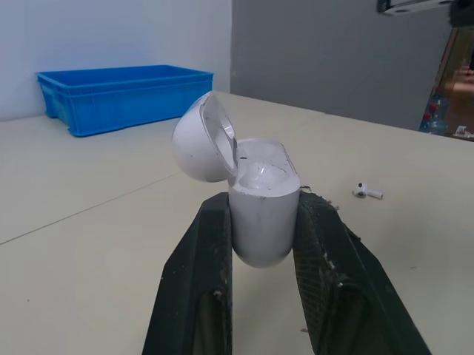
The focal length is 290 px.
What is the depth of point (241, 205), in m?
0.079
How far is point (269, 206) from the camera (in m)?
0.076
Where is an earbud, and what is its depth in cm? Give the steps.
Location: (361, 192)
Endpoints: (354, 190), (381, 191)
Span in the image = √((381 - 354)² + (191 - 190)²) = 27 px
Physical span ≈ 2.9 cm
Distance = focal length × physical span / span in the image = 290 × 2.9 / 27 = 31.1 cm
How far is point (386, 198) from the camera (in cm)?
31.7
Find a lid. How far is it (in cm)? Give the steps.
Location: (203, 140)
Endpoints: (188, 109), (221, 180)
Span in the image = √((221 - 188)² + (180 - 109)²) = 78 px
Physical span ≈ 2.1 cm
Distance = focal length × physical span / span in the image = 290 × 2.1 / 78 = 7.8 cm
